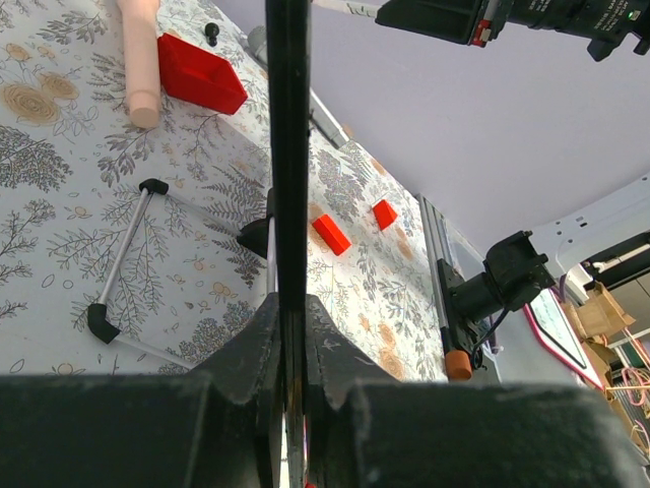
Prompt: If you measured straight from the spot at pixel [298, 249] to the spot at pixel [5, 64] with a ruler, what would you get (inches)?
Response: I'd say 15 inches.

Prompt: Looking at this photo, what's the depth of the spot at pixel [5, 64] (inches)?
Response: Somewhere near 13 inches.

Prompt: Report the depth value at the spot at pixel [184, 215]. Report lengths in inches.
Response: About 15 inches from the camera.

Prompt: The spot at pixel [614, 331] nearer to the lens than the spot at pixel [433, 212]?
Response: no

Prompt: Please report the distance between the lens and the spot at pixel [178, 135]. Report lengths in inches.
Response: Maybe 17 inches.

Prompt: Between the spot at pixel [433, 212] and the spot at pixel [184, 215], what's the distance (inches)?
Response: ~26 inches

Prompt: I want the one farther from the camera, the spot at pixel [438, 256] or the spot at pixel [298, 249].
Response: The spot at pixel [438, 256] lies farther out.

